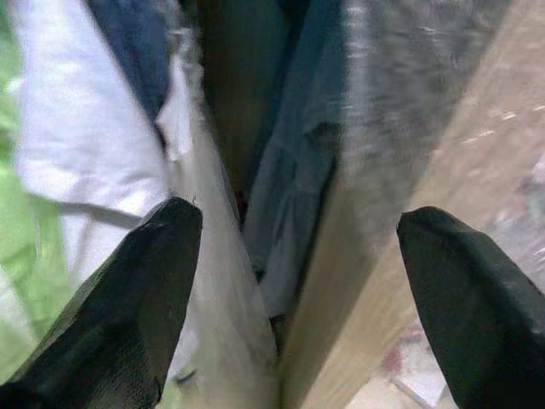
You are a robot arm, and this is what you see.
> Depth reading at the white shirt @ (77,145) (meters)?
0.250
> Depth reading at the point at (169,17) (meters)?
0.278
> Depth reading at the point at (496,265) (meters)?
0.068
